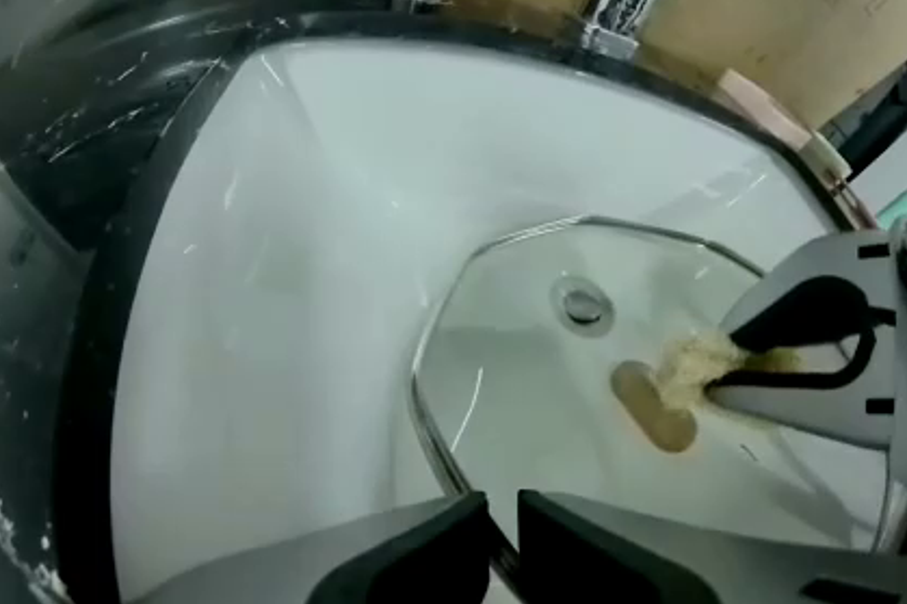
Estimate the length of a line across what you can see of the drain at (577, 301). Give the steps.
Physical size: about 5.8 cm
Endpoints: (557, 281), (606, 330)
Size in pixels = sqrt((606 - 557)^2 + (330 - 281)^2) = 69 px
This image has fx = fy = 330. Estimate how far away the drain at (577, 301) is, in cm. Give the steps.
Depth = focal length * physical size / size in pixels = 330 * 5.8 / 69 = 27.7 cm
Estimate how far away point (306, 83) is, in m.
0.14
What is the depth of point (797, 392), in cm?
11.6
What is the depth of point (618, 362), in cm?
24.1
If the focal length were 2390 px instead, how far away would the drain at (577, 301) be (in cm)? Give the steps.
Depth = focal length * physical size / size in pixels = 2390 * 5.8 / 69 = 200.9 cm
